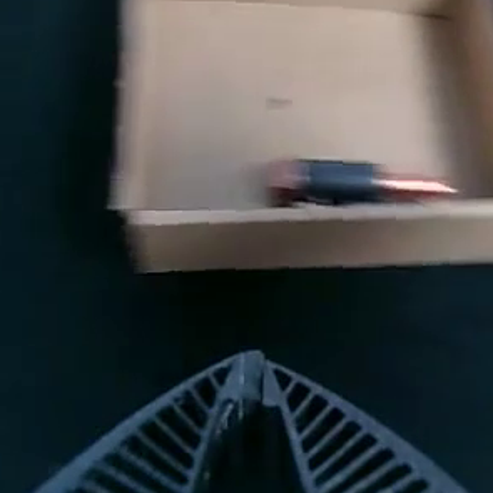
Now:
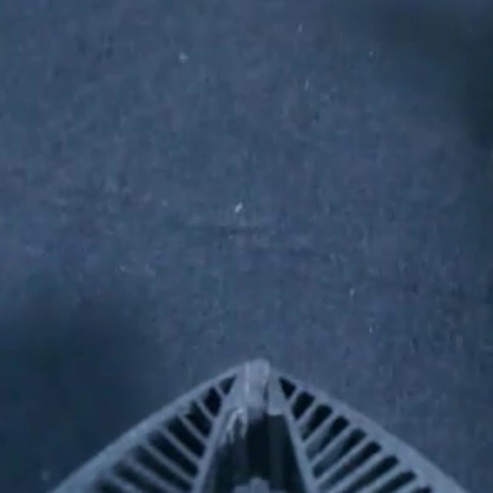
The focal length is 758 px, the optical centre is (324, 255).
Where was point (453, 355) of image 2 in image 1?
hidden
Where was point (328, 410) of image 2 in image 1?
on the gripper
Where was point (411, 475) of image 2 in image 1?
on the gripper
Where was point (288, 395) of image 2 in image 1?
on the gripper
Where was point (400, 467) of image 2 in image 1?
on the gripper
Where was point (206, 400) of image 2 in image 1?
on the gripper
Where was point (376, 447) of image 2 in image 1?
on the gripper
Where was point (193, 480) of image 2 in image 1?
on the gripper
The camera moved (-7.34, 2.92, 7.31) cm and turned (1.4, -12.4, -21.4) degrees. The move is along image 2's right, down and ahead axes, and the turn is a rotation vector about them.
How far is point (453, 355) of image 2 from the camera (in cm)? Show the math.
Match in image 1: hidden, so can't triangulate
Depth ~ 22.2 cm
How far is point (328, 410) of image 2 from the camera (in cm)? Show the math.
Match in image 1: it moves with the camera, so can't triangulate
Depth ~ 11.0 cm
